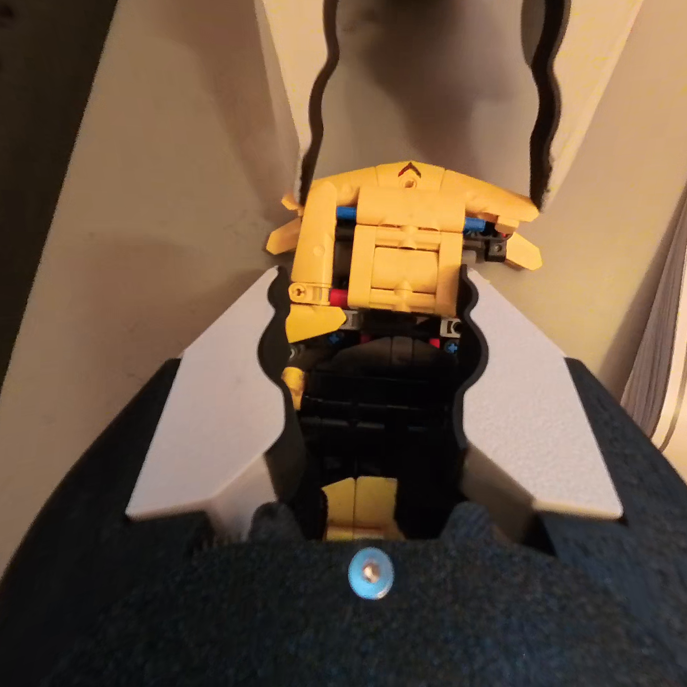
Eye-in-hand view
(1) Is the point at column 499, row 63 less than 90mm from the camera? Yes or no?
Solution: No.
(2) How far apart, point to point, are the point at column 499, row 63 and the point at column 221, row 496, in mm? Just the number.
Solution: 201
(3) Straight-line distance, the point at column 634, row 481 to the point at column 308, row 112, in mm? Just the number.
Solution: 124
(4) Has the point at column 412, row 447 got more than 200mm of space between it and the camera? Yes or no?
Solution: No.
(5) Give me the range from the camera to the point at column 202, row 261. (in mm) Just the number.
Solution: 187
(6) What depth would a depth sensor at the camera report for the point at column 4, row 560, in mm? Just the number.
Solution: 218
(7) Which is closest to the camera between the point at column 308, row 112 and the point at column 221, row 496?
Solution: point at column 221, row 496
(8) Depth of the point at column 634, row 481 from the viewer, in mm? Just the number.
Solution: 62
